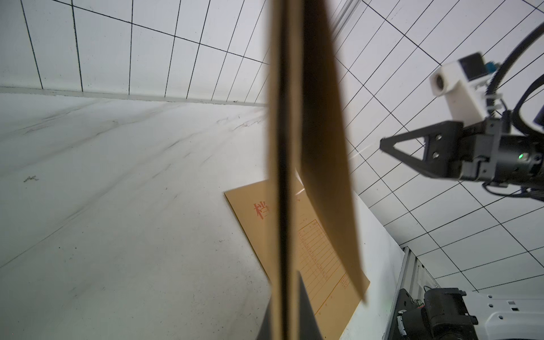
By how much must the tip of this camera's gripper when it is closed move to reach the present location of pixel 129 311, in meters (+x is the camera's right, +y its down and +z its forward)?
(-0.186, 0.110, 0.136)

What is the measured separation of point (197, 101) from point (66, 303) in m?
0.477

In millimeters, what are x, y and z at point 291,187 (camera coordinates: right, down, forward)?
(4, 6, 70)

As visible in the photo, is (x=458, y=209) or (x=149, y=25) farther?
(x=458, y=209)

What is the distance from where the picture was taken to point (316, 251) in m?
0.449

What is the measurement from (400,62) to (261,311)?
0.726 m

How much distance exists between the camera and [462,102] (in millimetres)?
236

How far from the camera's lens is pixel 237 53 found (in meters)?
0.537

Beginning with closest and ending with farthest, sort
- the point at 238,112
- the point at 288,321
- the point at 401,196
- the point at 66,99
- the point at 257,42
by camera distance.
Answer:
the point at 288,321, the point at 66,99, the point at 257,42, the point at 238,112, the point at 401,196

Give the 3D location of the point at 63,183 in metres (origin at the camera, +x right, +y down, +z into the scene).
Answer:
(-0.310, 0.016, 0.270)

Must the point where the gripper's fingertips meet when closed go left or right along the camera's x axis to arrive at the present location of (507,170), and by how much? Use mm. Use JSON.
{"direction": "right", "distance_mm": 260}

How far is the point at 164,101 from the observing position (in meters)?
0.473

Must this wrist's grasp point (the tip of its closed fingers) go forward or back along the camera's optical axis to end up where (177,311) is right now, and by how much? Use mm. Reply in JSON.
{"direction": "forward", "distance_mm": 160}

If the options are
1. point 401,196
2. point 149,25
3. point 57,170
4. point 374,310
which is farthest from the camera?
point 401,196

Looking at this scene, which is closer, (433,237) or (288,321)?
(288,321)

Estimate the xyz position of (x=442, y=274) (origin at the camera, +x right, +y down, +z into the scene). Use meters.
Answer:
(0.538, 0.325, 0.638)

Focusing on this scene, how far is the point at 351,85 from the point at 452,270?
0.673 m

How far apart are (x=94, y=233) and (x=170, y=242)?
0.093 meters

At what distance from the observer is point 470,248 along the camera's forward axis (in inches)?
22.79

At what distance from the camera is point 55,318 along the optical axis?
0.200 metres

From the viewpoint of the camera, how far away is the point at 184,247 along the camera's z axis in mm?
304

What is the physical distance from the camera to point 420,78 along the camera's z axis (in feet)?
1.877

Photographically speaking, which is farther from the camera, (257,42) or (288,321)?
(257,42)

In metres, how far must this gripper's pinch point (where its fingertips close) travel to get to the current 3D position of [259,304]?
0.272

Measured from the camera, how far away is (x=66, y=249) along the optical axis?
9.19 inches

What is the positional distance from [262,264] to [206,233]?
11.7 cm

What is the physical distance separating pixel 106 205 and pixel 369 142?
28.86 inches
